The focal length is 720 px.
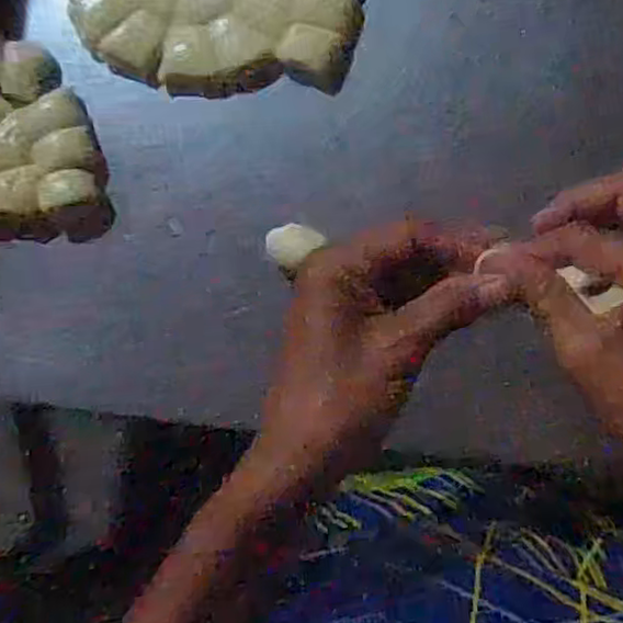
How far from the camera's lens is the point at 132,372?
0.50m

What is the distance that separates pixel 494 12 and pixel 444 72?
0.06 m

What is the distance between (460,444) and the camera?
1.178 feet

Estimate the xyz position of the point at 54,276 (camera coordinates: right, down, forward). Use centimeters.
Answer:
(-17.2, -2.7, 51.6)

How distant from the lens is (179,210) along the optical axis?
51.2cm

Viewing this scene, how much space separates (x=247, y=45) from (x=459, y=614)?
38.5 centimetres

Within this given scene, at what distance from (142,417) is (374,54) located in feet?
0.96

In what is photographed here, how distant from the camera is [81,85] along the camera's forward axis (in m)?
0.52

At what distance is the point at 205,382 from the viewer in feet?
1.59

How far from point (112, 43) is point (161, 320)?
0.20 meters

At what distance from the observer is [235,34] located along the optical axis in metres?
0.51

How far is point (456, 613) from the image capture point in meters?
0.35

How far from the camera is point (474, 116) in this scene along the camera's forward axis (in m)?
0.48

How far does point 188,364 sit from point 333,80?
0.22 metres

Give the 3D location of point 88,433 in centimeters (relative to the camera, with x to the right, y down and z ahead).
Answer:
(-13.4, 7.2, 47.4)

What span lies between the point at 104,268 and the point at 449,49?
286mm

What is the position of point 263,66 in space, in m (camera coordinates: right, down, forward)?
(-0.033, -0.177, 0.507)

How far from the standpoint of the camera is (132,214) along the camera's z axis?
20.37 inches
